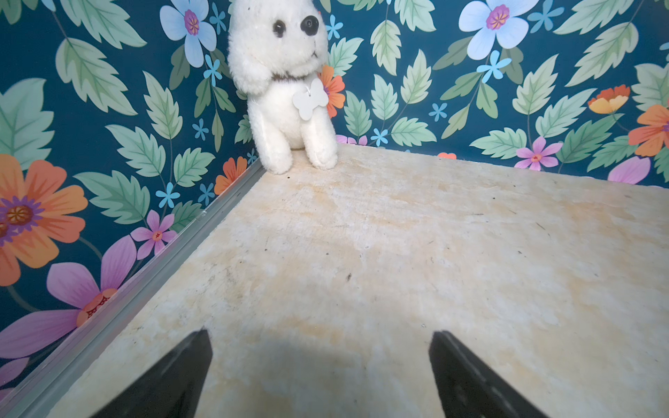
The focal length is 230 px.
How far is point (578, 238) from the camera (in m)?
0.270
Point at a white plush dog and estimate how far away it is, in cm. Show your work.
Position in the image: (286, 82)
Endpoints: (238, 88), (320, 81)
Size in the image = √((320 - 238)² + (88 - 81)²) = 82 px
Real size ≈ 11.5 cm
Depth = focal length · real size / size in the image = 230 · 11.5 / 82 = 32.3 cm
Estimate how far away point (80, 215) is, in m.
0.226
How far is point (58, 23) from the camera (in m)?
0.193
